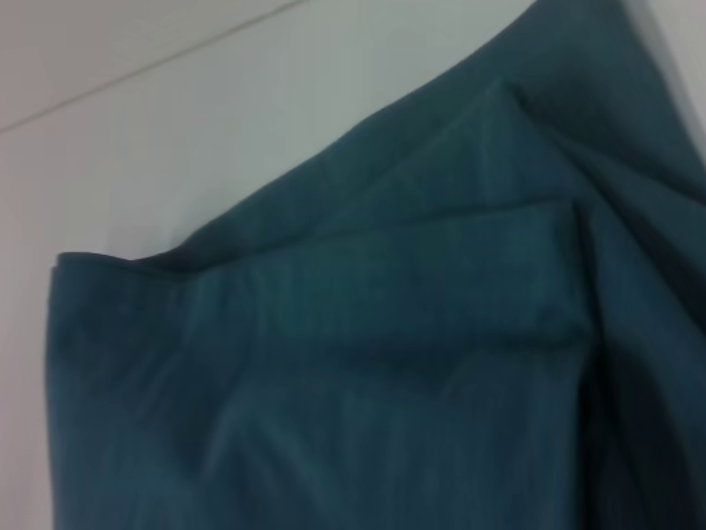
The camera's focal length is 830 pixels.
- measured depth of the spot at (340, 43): 36.4 centimeters.
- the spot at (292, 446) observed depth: 27.1 centimeters.
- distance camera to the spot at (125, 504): 31.0 centimeters.
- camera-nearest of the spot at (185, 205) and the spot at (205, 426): The spot at (205, 426).
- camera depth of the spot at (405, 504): 23.8 centimeters.
